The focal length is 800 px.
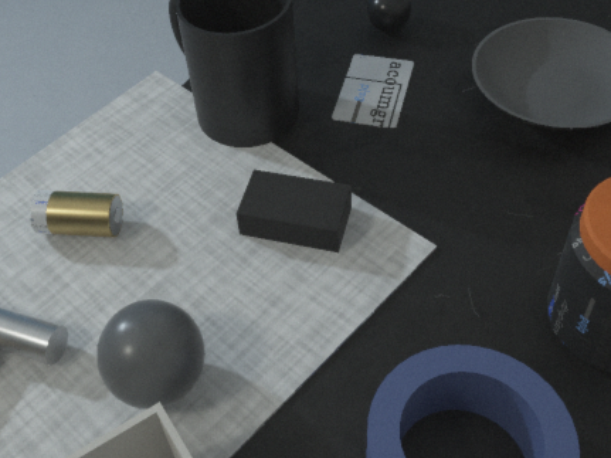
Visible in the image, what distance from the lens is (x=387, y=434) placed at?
1.461 feet

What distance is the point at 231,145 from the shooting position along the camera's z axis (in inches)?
25.50

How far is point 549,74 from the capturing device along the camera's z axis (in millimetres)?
684

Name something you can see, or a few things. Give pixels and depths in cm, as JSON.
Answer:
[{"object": "block", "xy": [295, 210], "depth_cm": 57.1}, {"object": "mug", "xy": [243, 64], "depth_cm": 57.9}]

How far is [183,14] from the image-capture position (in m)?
0.600

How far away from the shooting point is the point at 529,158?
631mm

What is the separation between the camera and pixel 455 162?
2.072 feet

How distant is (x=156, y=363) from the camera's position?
46.2 centimetres

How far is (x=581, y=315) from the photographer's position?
49.0 centimetres
